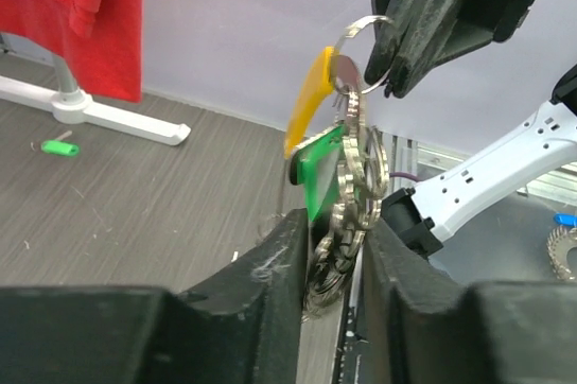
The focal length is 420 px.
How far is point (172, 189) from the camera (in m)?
0.601
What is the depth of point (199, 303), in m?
0.042
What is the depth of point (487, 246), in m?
0.666
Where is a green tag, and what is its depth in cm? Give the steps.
Pixel: (50, 146)
Opposite edges: (41, 145), (79, 151)
Apparent size = sqrt((79 - 41)^2 + (151 - 145)^2) = 38 px
Actual size: about 5.3 cm
Distance = focal length * actual size / apparent size = 420 * 5.3 / 38 = 58.6 cm
